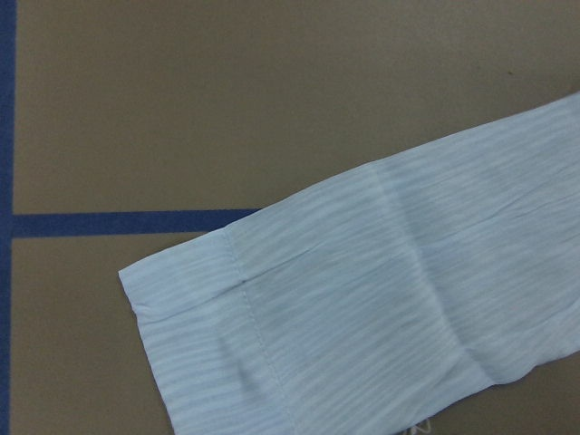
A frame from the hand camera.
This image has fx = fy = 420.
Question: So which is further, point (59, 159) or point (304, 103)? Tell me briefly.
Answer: Looking at point (59, 159) and point (304, 103), the one further back is point (304, 103).

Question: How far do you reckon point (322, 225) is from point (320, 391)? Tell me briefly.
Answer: distance from point (322, 225) to point (320, 391) is roughly 7.5 cm

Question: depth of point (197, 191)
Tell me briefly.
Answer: Relative to the camera, point (197, 191) sits at a depth of 19.3 cm.

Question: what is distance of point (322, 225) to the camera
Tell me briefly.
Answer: The z-distance from the camera to point (322, 225) is 20.1 cm.

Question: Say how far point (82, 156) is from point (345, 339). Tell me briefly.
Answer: Taking depth into account, point (82, 156) and point (345, 339) are 14.3 cm apart.

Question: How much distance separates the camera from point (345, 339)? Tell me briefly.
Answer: In this image, the depth of point (345, 339) is roughly 19.5 cm.

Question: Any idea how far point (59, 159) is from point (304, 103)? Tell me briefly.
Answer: Straight-line distance, point (59, 159) to point (304, 103): 11.4 cm.

